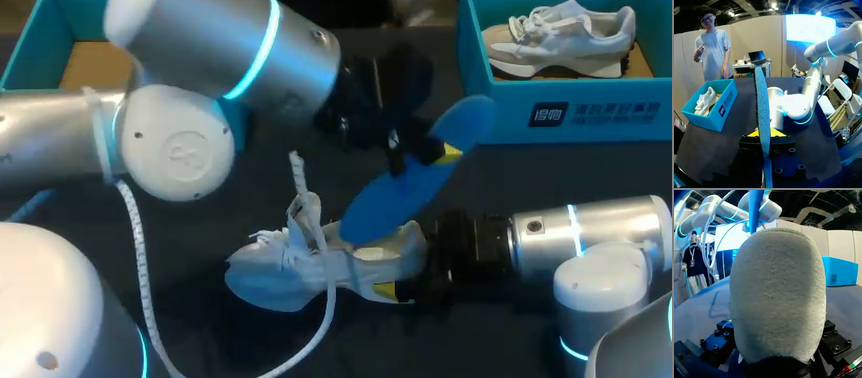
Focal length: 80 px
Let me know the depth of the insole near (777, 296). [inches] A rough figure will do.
2
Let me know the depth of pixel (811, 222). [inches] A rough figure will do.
137
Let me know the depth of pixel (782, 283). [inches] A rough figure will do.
2
